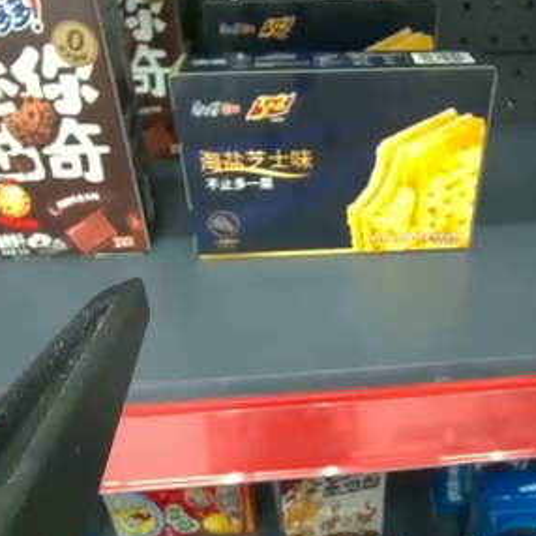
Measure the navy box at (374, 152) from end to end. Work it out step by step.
True span ~ 14.9 cm
Opposite edges: (181, 159), (486, 149)
Apparent span = sqrt((486 - 181)**2 + (159 - 149)**2) = 305 px
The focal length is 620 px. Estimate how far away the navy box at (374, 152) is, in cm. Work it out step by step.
Distance = focal length * true span / apparent span = 620 * 14.9 / 305 = 30.3 cm
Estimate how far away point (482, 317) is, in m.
0.298
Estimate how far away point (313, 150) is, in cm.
29.5
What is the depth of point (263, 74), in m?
0.270
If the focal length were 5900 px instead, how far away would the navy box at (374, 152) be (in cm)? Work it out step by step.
Distance = focal length * true span / apparent span = 5900 * 14.9 / 305 = 288.2 cm
